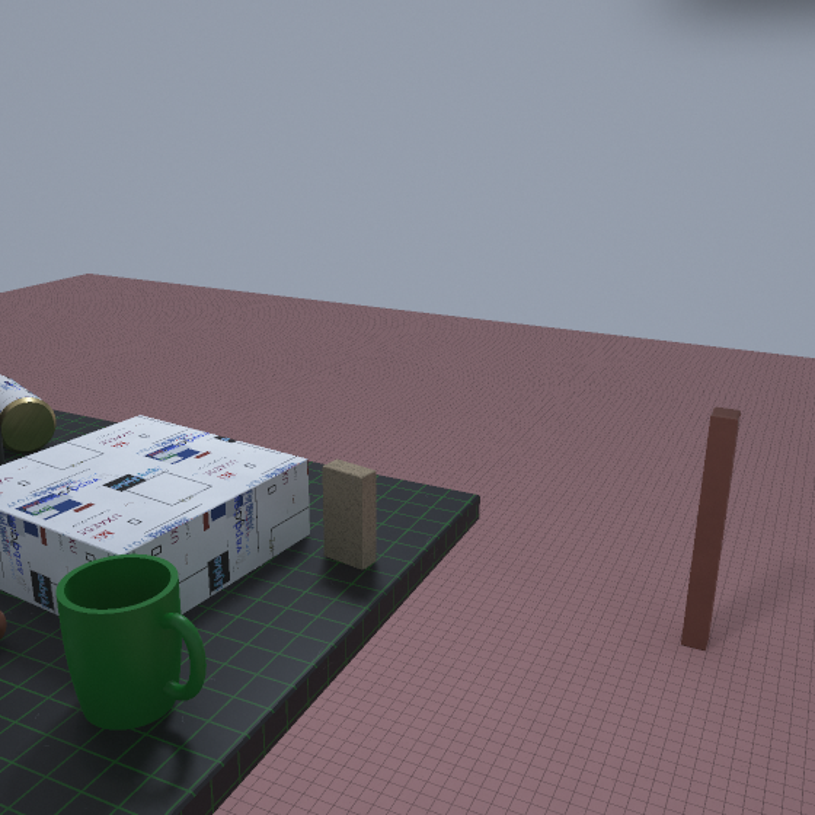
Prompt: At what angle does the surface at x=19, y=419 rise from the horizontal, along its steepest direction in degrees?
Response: 90 degrees.

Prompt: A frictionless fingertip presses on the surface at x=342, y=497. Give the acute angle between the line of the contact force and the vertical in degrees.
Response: 90 degrees.

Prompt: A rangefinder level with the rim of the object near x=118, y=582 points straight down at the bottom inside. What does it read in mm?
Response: 87 millimeters.

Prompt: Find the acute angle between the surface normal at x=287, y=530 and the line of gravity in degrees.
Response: 90 degrees.

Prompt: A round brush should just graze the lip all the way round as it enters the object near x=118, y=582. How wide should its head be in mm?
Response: 66 millimeters.

